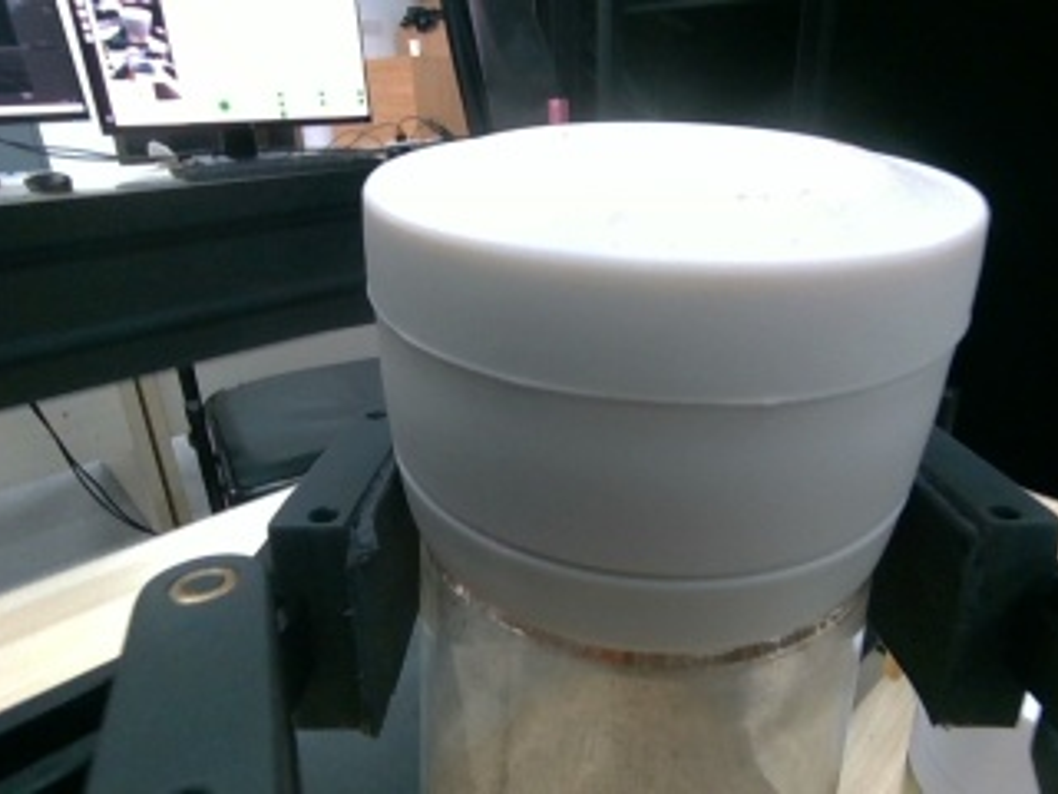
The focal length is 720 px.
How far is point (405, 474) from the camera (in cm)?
7.5
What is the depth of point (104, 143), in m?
1.542
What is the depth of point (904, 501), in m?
0.076
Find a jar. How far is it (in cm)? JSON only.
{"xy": [672, 411], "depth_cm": 5.6}
